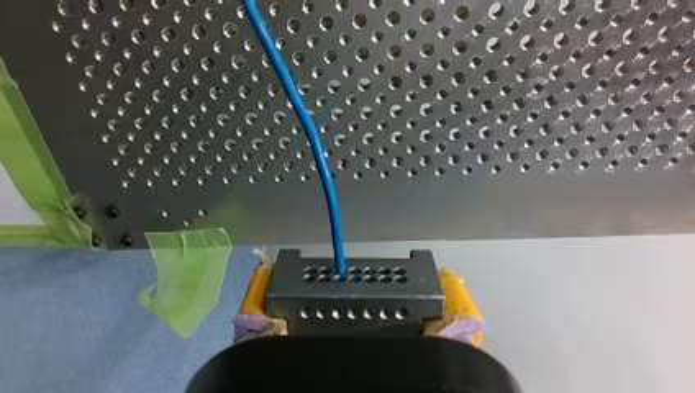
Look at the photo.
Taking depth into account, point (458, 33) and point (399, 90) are 5.0 centimeters apart.
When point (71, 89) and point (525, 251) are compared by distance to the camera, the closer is point (71, 89).
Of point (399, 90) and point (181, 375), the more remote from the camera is point (181, 375).
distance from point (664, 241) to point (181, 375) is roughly 50.4 centimeters
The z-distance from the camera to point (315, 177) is 37.2 centimeters.
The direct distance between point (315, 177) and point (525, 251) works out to 19.3 centimeters.
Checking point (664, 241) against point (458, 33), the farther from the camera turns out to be point (664, 241).
